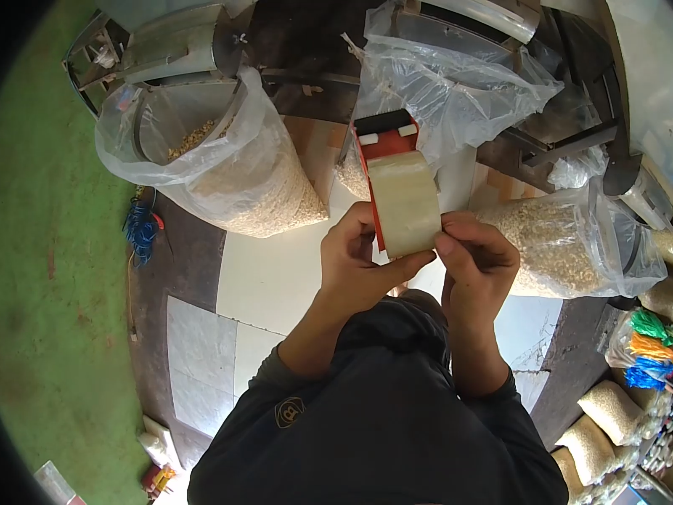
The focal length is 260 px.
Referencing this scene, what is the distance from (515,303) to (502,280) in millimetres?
1731

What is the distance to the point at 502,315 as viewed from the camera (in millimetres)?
1490

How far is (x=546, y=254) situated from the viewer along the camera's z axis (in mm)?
653

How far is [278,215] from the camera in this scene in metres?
1.07

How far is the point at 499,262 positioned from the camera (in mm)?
199

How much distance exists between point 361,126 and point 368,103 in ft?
1.72

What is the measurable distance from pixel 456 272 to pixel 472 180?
1.53 metres

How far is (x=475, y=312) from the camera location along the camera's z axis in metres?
0.20

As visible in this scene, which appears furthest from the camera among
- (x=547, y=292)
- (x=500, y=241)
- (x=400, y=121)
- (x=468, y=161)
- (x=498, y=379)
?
(x=468, y=161)

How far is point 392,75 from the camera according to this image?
478 millimetres

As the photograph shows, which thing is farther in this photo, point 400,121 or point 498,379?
point 498,379

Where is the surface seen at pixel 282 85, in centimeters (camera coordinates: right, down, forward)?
(-40.9, -115.9, 151.2)

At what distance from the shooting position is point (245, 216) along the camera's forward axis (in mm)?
817

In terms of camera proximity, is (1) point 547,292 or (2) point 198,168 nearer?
(2) point 198,168

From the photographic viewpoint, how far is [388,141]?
23.9cm

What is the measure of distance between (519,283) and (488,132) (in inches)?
22.17

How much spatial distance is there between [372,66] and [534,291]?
89.6 cm

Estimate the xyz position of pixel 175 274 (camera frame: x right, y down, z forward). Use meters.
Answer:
(-1.222, 0.161, 1.675)

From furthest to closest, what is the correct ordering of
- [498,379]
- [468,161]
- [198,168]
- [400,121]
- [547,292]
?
[468,161] → [547,292] → [198,168] → [498,379] → [400,121]

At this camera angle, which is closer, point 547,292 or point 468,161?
point 547,292

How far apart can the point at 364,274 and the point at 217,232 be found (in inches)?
61.42

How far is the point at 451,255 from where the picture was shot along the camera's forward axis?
0.630 ft

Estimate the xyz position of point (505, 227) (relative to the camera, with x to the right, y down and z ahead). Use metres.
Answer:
(0.630, -0.097, 0.820)
